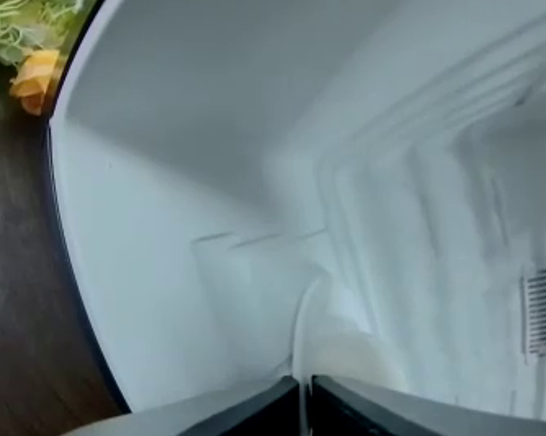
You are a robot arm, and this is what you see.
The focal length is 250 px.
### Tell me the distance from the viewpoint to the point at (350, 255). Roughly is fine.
8 inches

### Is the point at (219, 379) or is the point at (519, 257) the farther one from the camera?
the point at (519, 257)

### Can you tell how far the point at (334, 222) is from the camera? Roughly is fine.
8 inches

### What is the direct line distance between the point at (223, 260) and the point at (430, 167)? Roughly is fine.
7 inches

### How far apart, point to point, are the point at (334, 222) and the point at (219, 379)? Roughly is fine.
6 inches

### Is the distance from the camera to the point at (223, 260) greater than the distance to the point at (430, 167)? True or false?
false

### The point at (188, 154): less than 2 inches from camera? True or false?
false

